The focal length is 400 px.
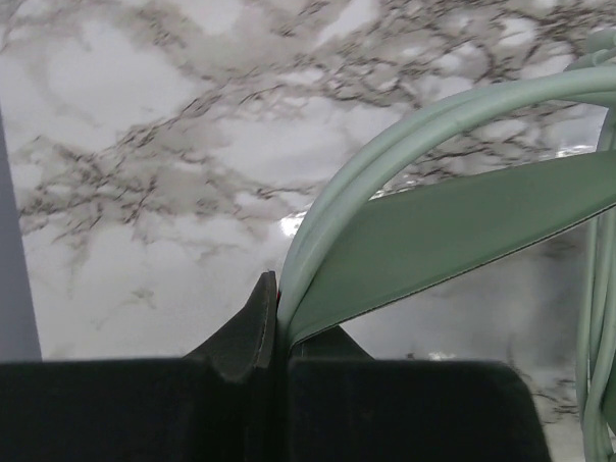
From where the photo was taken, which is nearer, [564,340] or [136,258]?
[564,340]

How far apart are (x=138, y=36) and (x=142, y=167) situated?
3.28 inches

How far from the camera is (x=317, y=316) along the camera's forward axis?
9.7cm

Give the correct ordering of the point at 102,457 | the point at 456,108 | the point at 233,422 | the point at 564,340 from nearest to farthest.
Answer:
the point at 102,457, the point at 233,422, the point at 456,108, the point at 564,340

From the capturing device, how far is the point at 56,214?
0.881 feet

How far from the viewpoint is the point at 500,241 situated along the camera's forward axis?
9.2 cm

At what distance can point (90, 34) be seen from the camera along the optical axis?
26.2cm

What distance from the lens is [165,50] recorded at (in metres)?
0.251

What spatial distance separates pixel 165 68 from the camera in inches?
9.89

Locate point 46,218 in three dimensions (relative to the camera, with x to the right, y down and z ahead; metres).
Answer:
(-0.177, -0.008, 0.270)

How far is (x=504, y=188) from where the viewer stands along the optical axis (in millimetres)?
104

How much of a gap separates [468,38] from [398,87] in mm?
44

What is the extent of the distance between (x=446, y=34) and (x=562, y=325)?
16.8 cm

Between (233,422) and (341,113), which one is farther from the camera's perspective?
(341,113)

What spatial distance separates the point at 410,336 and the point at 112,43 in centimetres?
25.9

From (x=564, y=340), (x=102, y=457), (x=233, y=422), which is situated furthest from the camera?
(x=564, y=340)

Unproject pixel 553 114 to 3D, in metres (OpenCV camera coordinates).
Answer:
(0.128, -0.061, 0.207)

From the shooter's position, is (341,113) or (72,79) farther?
(72,79)

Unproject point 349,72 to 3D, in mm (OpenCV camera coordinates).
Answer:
(24, -90, 228)

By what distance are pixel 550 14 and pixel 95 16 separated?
27.1 centimetres

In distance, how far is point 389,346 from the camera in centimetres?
22.5

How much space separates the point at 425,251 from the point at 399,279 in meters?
0.010

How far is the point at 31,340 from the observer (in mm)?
280
